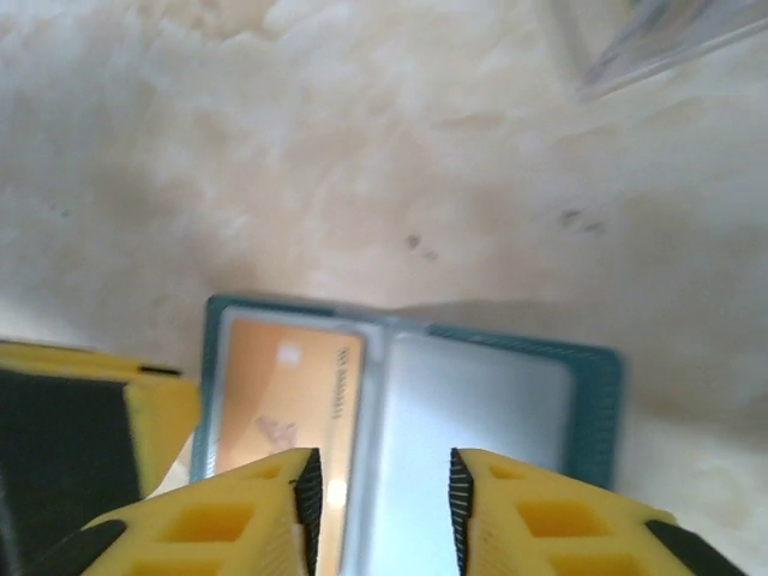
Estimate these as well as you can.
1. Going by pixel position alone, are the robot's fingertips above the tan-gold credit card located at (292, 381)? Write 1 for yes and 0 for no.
0
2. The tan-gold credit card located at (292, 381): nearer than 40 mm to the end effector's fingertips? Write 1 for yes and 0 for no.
0
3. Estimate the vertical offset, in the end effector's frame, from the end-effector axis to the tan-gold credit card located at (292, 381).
down: 31 mm
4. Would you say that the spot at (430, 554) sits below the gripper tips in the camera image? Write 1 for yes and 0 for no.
1
